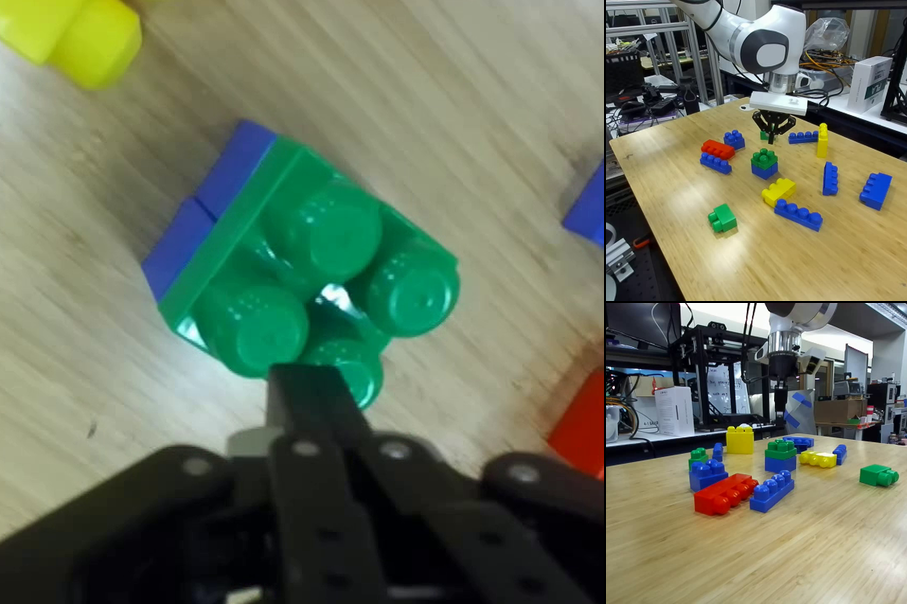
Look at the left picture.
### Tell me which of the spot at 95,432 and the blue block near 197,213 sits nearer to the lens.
the blue block near 197,213

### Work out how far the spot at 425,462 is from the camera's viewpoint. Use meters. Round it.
approx. 0.13 m

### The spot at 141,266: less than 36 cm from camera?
yes

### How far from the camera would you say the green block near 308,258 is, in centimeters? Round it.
approx. 20 cm

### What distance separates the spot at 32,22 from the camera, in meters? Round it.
approx. 0.20 m

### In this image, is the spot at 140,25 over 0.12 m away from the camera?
yes

